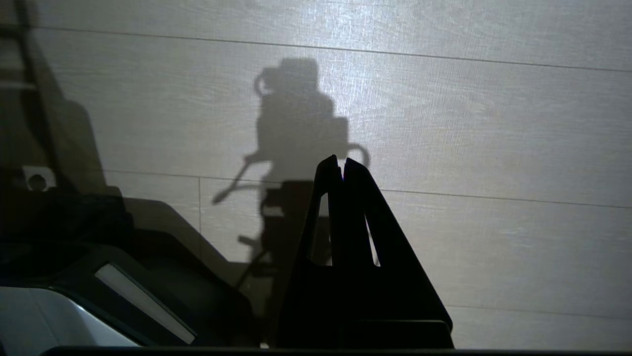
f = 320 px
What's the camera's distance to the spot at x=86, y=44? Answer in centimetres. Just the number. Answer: 43.6
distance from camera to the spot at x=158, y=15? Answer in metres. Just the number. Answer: 0.425
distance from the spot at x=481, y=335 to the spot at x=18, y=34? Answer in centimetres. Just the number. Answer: 84.5
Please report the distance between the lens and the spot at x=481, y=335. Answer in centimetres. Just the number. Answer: 54.8
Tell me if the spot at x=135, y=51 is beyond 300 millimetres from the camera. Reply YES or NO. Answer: YES.
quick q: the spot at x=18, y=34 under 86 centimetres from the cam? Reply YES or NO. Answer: YES.
